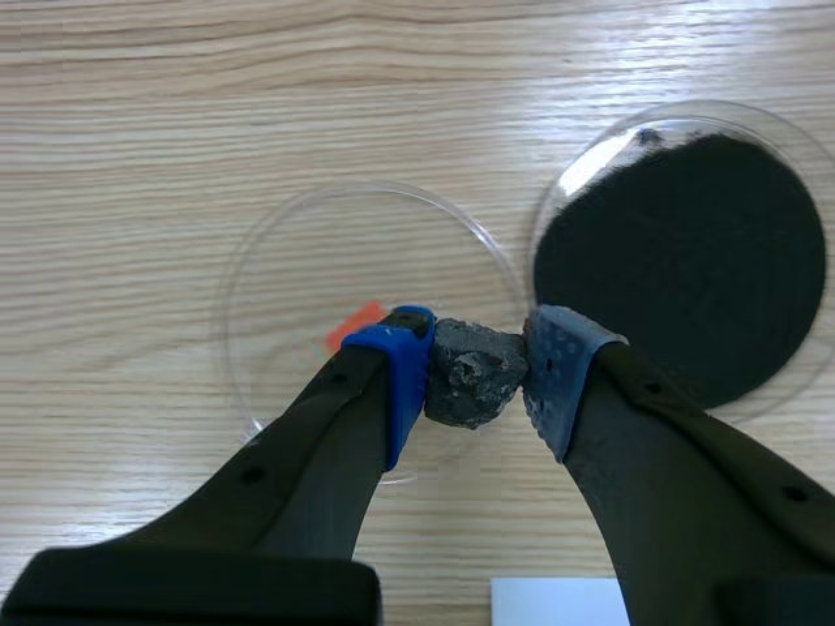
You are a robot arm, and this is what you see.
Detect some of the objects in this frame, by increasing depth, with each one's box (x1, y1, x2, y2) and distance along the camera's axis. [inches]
1. black powder: [534, 134, 826, 408], 5.9 in
2. clear petri dish: [527, 100, 835, 424], 6.0 in
3. clear petri dish: [217, 181, 526, 483], 6.4 in
4. white paper: [492, 578, 629, 626], 6.5 in

